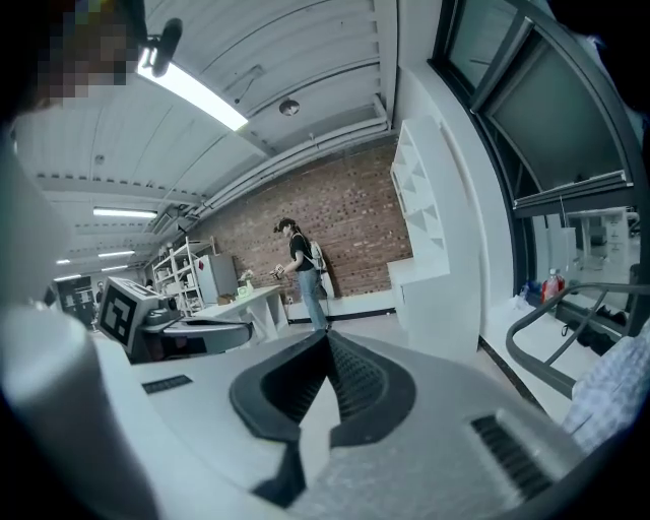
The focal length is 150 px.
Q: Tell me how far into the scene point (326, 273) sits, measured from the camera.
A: 2.17 m
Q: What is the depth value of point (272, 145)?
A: 2.05 m
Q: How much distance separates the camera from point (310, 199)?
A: 2.29 m
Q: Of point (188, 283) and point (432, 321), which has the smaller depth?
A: point (432, 321)
